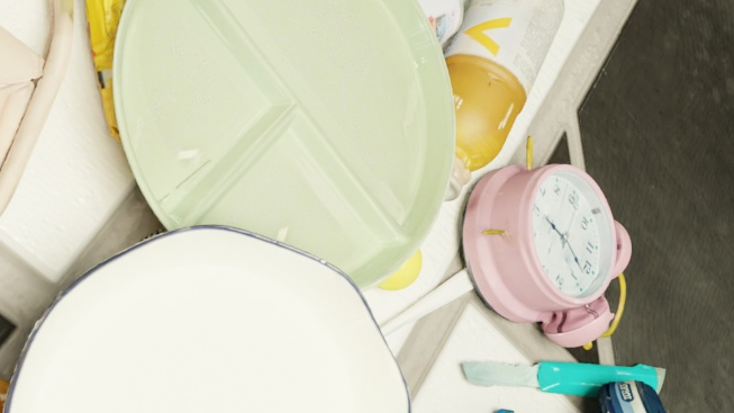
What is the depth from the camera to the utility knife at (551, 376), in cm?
78.7
